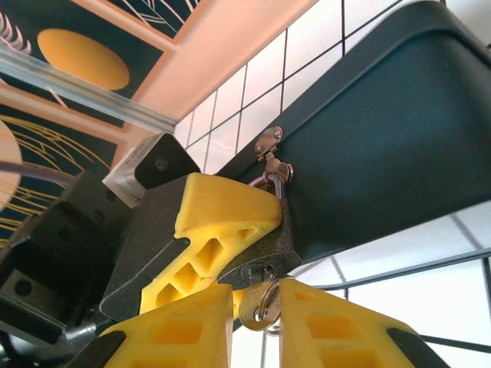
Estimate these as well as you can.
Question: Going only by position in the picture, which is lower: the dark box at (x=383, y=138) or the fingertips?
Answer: The fingertips

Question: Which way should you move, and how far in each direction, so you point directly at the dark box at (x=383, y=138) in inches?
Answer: Right by 1.9 inches and up by 1.6 inches

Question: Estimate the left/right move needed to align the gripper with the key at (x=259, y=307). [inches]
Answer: Right by 0.1 inches

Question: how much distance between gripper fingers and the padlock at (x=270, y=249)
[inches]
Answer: Roughly 0.7 inches

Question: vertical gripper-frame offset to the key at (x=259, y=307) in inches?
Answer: Down by 0.2 inches

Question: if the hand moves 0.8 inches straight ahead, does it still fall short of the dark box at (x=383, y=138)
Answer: Yes

